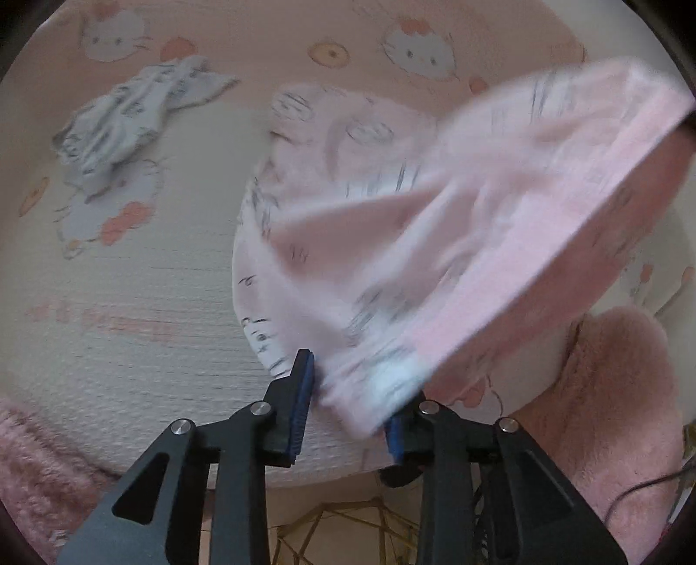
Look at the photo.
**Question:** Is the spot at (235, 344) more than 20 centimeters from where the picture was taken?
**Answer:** No.

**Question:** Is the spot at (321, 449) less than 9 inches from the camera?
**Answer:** Yes.

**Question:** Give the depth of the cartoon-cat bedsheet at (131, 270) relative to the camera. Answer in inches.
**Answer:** Approx. 5.6 inches.

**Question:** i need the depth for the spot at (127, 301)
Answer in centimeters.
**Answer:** Approx. 13.3 centimeters.

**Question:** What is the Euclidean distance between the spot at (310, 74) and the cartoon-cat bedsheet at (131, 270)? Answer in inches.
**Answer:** Approx. 13.6 inches.

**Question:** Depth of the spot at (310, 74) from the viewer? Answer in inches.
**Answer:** Approx. 11.4 inches.

